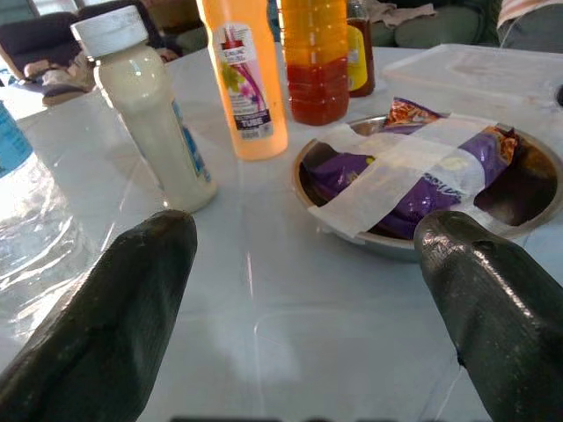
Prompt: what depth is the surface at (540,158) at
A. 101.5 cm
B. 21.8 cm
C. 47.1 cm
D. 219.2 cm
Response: B. 21.8 cm

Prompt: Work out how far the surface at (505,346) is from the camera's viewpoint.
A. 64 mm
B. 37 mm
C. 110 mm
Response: A. 64 mm

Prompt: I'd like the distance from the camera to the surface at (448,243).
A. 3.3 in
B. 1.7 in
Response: A. 3.3 in

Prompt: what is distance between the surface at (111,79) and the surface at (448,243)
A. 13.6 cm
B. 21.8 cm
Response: B. 21.8 cm

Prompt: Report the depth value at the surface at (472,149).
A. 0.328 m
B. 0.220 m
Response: B. 0.220 m

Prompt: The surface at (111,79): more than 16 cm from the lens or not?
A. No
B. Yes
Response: B. Yes

